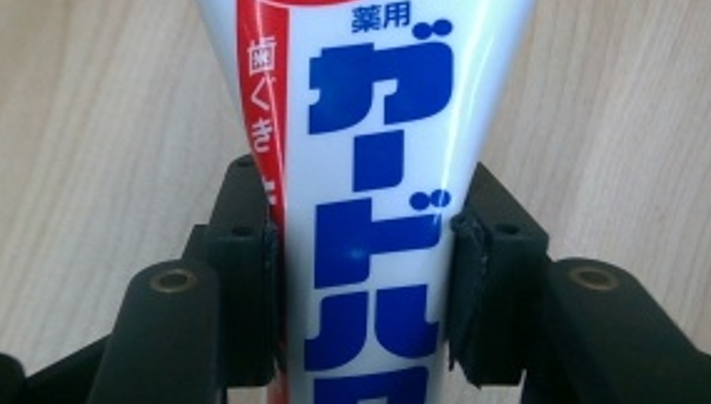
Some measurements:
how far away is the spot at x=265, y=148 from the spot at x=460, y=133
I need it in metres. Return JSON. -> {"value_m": 0.030}
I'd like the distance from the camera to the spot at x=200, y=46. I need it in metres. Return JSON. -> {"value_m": 0.172}
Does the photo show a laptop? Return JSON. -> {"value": false}
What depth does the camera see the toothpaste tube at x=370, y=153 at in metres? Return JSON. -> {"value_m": 0.083}
